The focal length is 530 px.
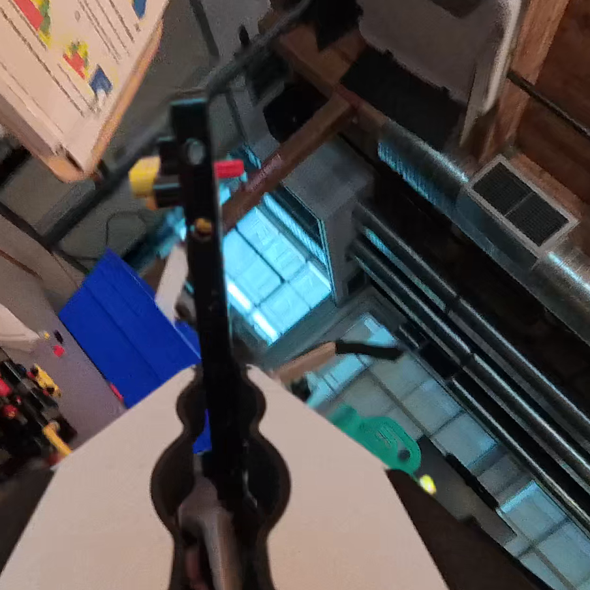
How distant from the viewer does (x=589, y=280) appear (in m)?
3.70

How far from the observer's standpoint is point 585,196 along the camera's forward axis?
4482mm

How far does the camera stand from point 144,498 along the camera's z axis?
80 millimetres

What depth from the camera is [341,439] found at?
10.1cm

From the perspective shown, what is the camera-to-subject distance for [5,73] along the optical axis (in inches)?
19.00

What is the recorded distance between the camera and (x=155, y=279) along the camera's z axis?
4.81 meters

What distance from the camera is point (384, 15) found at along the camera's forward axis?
38.19 inches

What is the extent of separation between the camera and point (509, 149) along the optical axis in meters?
4.70

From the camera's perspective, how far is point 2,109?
0.49m
